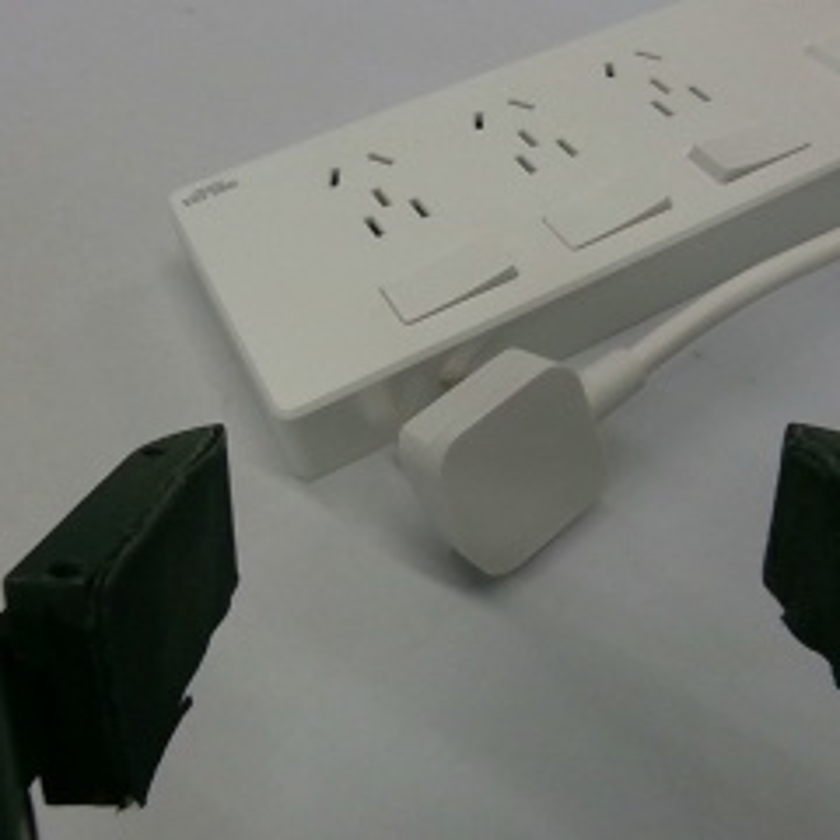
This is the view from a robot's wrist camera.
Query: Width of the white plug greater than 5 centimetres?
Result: no
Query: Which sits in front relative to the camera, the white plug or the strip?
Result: white plug
